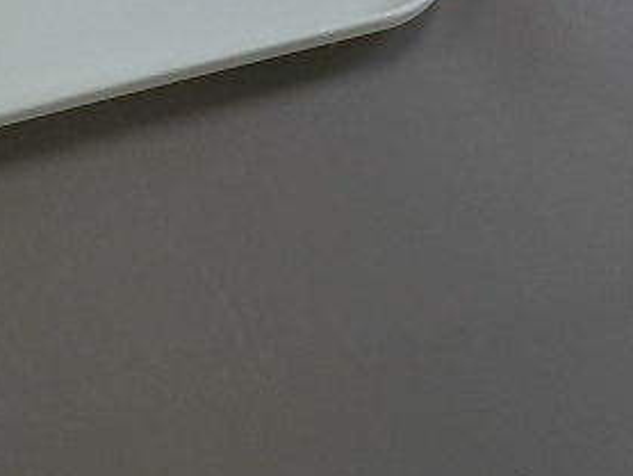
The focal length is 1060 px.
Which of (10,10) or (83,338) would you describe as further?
(10,10)

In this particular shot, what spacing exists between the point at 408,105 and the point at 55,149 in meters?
0.115

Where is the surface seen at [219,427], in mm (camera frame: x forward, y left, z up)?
(311, 29, -56)

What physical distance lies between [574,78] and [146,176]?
0.481 feet

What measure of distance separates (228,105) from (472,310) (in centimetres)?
10.5

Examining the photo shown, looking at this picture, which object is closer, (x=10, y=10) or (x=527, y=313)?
(x=527, y=313)

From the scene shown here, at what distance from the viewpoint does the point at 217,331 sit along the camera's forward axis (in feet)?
1.061

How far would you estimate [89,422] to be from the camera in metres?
0.311

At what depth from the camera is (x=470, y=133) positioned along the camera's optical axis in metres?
0.352

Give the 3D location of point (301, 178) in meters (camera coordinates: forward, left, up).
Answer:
(0.344, 0.005, 0.019)

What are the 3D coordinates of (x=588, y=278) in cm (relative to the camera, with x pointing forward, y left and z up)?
(33.2, -8.7, -1.3)

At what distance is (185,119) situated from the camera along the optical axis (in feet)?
1.154

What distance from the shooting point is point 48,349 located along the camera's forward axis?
320mm

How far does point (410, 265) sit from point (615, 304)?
0.217ft

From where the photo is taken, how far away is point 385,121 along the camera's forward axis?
353 mm

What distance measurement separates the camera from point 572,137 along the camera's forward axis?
13.87 inches

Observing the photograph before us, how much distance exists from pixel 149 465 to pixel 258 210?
0.087m

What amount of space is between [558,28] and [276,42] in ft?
0.321

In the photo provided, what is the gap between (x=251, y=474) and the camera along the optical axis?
1.003 ft

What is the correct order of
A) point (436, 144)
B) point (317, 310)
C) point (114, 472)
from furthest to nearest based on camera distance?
1. point (436, 144)
2. point (317, 310)
3. point (114, 472)

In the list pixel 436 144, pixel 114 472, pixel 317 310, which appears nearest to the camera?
pixel 114 472

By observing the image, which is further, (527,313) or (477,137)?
(477,137)

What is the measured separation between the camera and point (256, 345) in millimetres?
322
